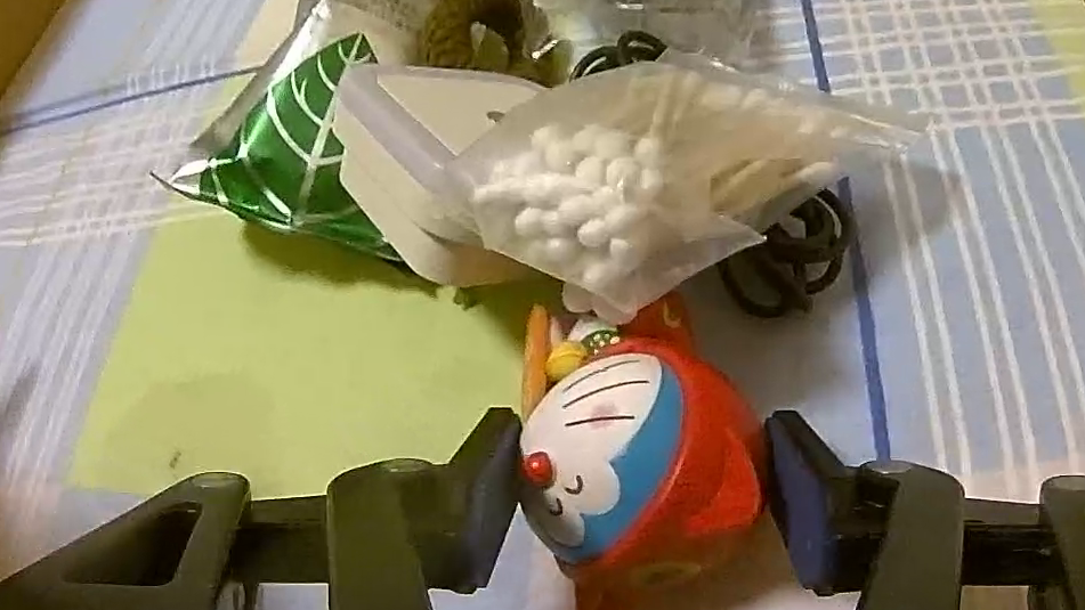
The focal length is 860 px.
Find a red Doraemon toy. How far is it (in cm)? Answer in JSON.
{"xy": [640, 489], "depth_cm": 11.5}
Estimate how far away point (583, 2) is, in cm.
23.9
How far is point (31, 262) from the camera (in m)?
0.262
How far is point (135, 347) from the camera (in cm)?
22.6
